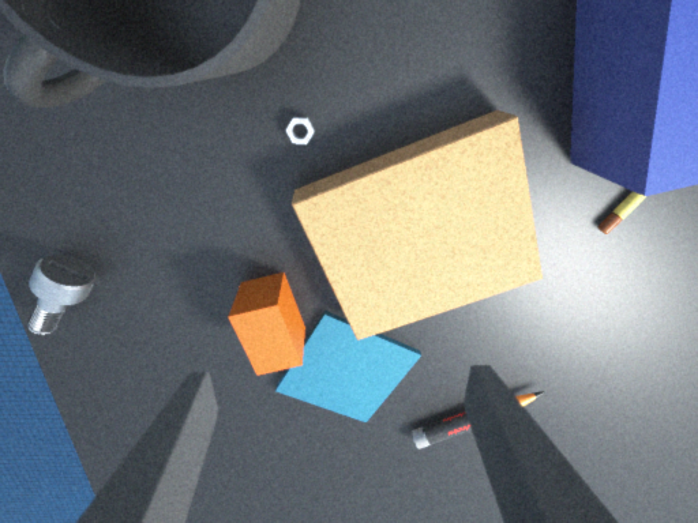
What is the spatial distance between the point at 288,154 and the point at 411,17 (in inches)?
3.68

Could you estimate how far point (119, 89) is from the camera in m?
0.199

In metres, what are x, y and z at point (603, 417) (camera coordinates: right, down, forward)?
(0.226, 0.139, 0.343)

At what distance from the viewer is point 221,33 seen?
187 millimetres

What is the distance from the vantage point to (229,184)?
22.6cm

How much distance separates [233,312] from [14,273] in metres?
0.149

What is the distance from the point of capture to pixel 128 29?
169 mm

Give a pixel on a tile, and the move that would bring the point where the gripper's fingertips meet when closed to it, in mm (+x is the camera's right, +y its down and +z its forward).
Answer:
(346,369), offset (0, 52, 200)

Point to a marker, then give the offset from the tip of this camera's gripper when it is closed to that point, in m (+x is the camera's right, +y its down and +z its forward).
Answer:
(453, 425), offset (0.088, 0.106, 0.227)

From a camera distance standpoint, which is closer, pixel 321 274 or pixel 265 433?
pixel 321 274

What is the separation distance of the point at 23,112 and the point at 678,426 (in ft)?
1.801

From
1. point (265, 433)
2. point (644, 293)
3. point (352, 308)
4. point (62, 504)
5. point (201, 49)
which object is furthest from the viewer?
point (62, 504)

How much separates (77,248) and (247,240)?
0.106 metres

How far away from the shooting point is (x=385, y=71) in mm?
202

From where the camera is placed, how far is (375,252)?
0.223 metres

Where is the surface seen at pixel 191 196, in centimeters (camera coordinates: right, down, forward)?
(-9.3, -3.8, 22.8)

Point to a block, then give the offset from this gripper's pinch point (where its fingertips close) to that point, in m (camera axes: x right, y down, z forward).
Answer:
(269, 323), offset (-0.045, 0.007, 0.136)

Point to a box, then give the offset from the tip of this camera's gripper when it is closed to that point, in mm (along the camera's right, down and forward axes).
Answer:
[426,225], offset (45, -50, 125)

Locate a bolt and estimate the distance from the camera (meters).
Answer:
(57,289), 0.219 meters

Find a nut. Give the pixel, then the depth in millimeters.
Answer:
(296, 138), 210 millimeters

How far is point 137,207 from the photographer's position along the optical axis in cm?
23.0

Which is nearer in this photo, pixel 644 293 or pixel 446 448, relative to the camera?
pixel 644 293

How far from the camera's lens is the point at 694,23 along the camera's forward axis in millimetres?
145
